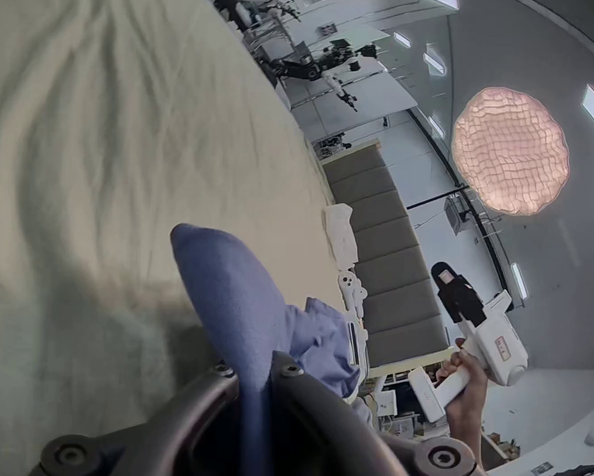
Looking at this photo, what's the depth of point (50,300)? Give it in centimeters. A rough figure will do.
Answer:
8 centimeters
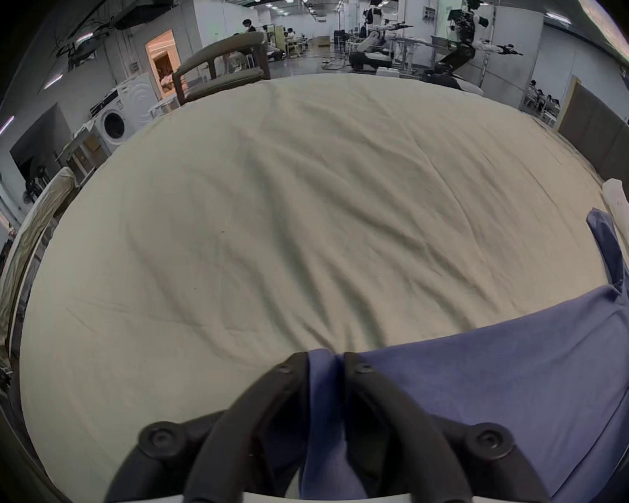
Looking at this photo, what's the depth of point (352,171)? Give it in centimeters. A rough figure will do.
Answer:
20 centimeters
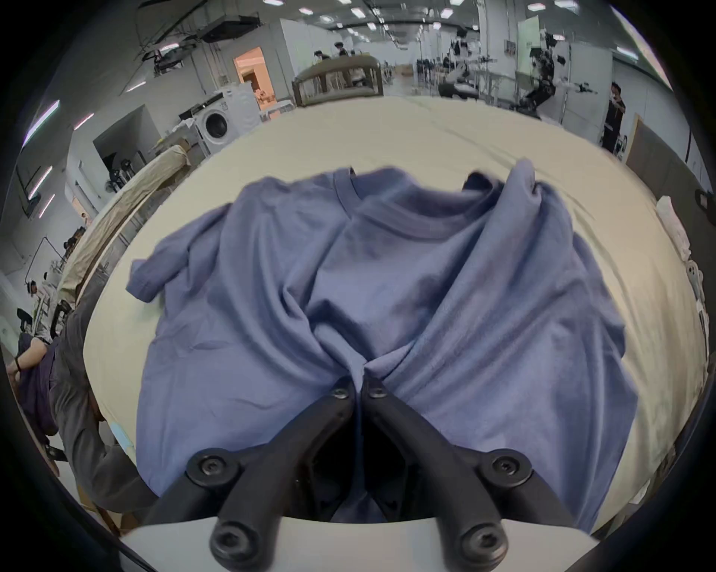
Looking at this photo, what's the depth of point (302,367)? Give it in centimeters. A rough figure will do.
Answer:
12 centimeters
